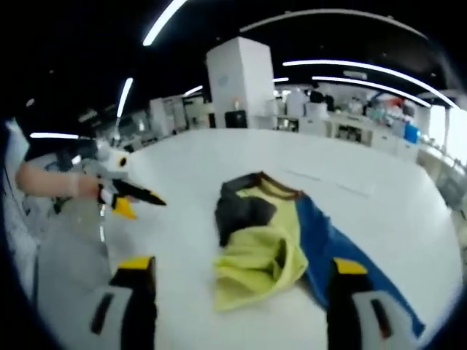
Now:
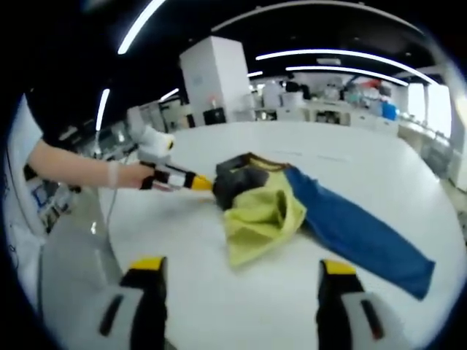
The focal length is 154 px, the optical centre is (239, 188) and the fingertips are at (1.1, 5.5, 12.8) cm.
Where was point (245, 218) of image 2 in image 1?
[238, 264]
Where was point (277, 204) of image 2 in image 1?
[276, 253]
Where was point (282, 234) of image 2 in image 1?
[276, 288]
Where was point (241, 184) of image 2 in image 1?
[242, 219]
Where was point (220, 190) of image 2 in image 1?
[220, 218]
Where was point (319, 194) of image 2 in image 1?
[329, 237]
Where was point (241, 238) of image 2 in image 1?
[232, 281]
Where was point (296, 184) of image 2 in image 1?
[306, 221]
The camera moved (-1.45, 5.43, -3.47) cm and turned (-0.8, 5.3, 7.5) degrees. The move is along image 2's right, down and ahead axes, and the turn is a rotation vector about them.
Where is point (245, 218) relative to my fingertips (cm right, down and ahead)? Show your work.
Same point in image 1: (238, 264)
Lens distortion: too large to triangulate
Depth by eye: about 22.8 cm
Right of the camera: about 0.9 cm
Down from the camera: about 4.6 cm
Offset = (right, down, depth) - fingertips = (0.9, 4.6, 22.8) - (1.1, 5.5, 12.8) = (-0.2, -0.9, 10.0) cm
Between the fingers? no
